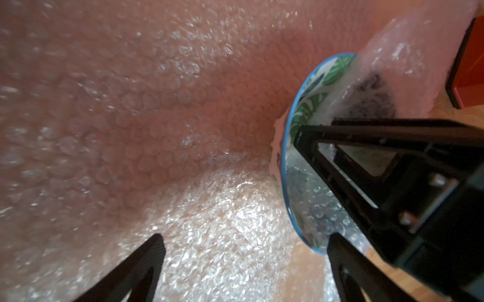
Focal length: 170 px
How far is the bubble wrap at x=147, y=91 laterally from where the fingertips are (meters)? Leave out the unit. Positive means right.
-0.061
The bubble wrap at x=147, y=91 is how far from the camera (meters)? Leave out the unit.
0.108
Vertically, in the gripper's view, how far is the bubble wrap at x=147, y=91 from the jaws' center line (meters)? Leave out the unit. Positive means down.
-0.069
